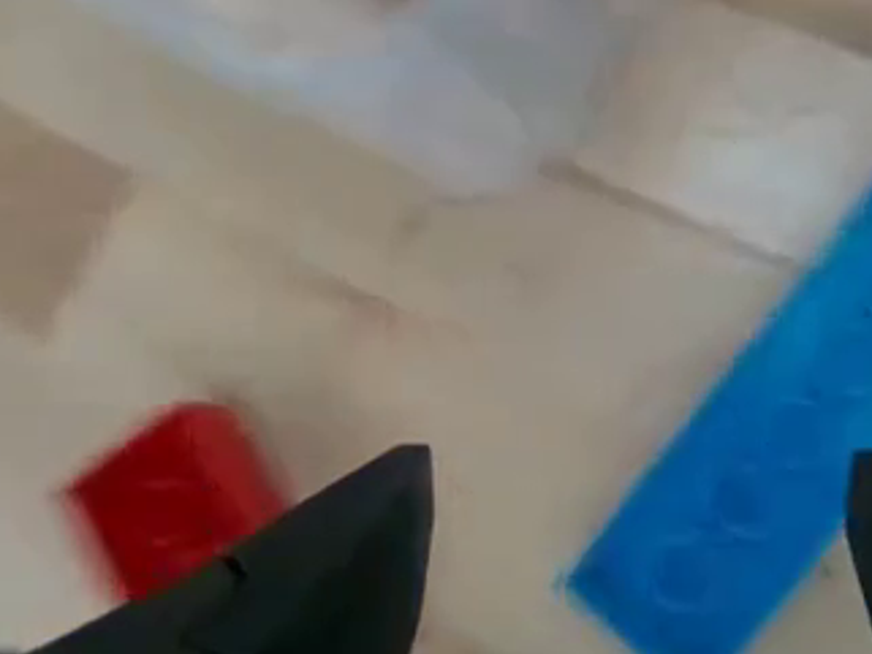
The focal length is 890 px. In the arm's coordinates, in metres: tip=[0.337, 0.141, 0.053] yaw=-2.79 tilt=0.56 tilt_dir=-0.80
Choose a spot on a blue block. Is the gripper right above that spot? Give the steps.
Blue block: pixel (718, 533)
Spot straight below the gripper: (692, 477)
Error right in the image ≈ 0.004 m
Error up in the image ≈ -0.009 m
Image right, in the arm's axes = (cos(yaw), sin(yaw)) = (cos(-2.79), sin(-2.79)) = (-0.939, -0.344)
Image up, in the arm's axes = (-sin(yaw), cos(yaw)) = (0.344, -0.939)
Move = error right · image right + error up · image up = 0.004 · (-0.939, -0.344) + (-0.009) · (0.344, -0.939) = (-0.007, 0.007) m
Target = tip + move = (0.337, 0.141) + (-0.007, 0.007) = (0.330, 0.148) m
Distance to move = √((-0.007)² + 0.007²) = 0.010 m
Lined up (within 0.02 m)? 0.010 < 0.02, so yes
